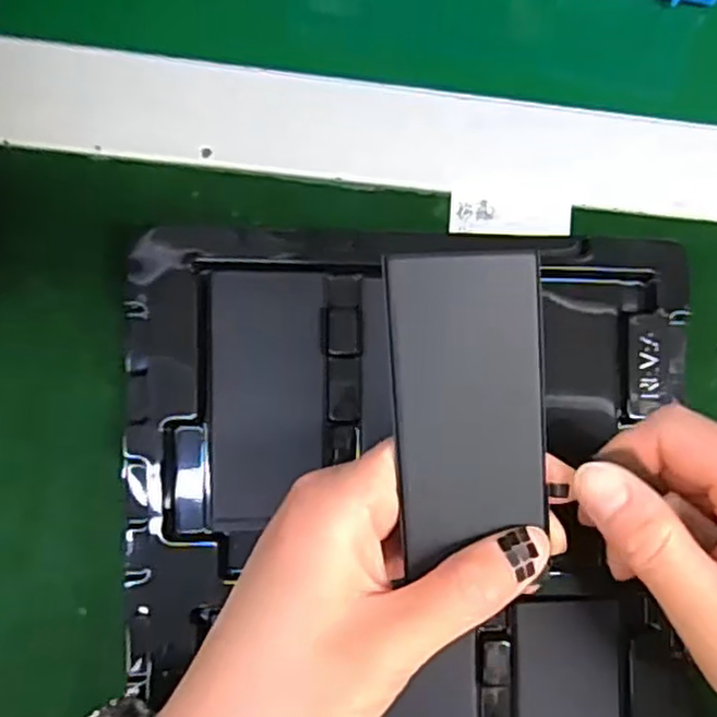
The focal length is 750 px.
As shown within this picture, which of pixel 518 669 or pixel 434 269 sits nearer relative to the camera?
pixel 434 269

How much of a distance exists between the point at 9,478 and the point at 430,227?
0.622 ft

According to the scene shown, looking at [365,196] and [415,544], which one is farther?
[365,196]

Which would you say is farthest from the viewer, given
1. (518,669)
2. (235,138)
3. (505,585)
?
(235,138)

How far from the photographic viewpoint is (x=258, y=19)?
0.593m

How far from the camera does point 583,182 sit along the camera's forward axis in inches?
12.27

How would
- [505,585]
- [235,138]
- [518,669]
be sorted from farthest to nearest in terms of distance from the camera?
[235,138]
[518,669]
[505,585]

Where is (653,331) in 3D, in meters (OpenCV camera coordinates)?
(0.119, -0.012, 0.291)

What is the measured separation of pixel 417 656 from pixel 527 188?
19.9cm

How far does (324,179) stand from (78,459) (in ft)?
0.483

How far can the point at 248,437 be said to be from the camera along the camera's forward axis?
0.297 m

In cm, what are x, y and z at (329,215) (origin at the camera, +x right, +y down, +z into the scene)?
(-1.0, -5.7, 31.8)

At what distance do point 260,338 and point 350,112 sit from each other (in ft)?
0.325

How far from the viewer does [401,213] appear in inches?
12.45

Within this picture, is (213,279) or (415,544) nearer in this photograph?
(415,544)

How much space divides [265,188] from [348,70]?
1.080ft

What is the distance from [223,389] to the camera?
30.1cm

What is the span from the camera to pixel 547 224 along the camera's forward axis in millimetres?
312

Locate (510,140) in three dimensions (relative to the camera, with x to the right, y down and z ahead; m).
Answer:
(0.064, -0.089, 0.313)

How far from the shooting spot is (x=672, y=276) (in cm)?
29.2

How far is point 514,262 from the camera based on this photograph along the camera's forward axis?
0.210 m

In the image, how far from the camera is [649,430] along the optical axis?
0.217 meters
